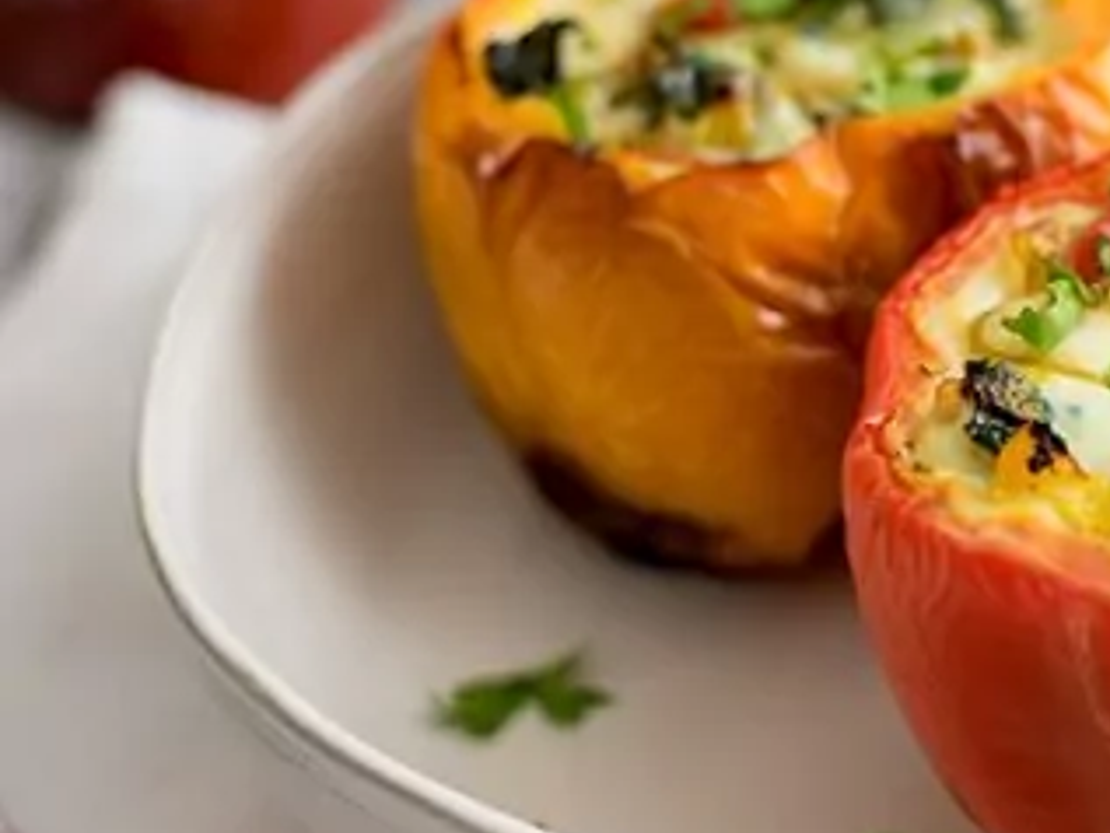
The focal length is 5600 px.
Q: Could you tell me how far apart the chopped parsley garnish at x=519, y=698 and the spot at pixel x=204, y=390 really are? Answer in a sentence.
A: From the chopped parsley garnish at x=519, y=698 to the spot at pixel x=204, y=390 it is 4.8cm.
Q: If you measured from the camera, would the chopped parsley garnish at x=519, y=698 or the spot at pixel x=64, y=113 be closer? Answer in a sentence.
A: Comparing the chopped parsley garnish at x=519, y=698 with the spot at pixel x=64, y=113, the nearer to the camera is the chopped parsley garnish at x=519, y=698.
Q: Tell me by how much the spot at pixel x=29, y=103 is farther from the camera than the spot at pixel x=204, y=390. Answer in a sentence.
A: From the viewpoint, the spot at pixel x=29, y=103 is farther than the spot at pixel x=204, y=390 by approximately 12.4cm.
Q: Could you estimate how far the spot at pixel x=999, y=271 is from the camera? Answer in a sentence.
A: The camera's distance to the spot at pixel x=999, y=271 comes out to 55.8cm.
Q: Can you measure the spot at pixel x=64, y=113 to the spot at pixel x=29, y=103? Answer in a sentence.
A: distance from the spot at pixel x=64, y=113 to the spot at pixel x=29, y=103 is roughly 0.5cm
